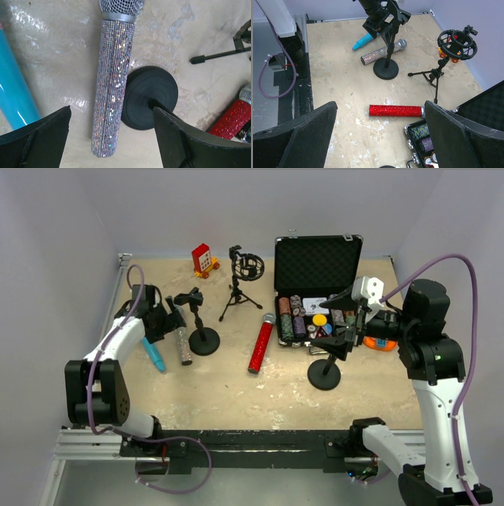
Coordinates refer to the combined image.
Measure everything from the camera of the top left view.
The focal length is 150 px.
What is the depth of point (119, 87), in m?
0.182
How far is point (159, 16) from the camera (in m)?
0.213
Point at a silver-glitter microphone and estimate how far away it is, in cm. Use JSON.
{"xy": [114, 84], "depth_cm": 17.8}
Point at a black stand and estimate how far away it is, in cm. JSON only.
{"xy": [151, 97], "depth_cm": 23.2}
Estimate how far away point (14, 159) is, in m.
0.067
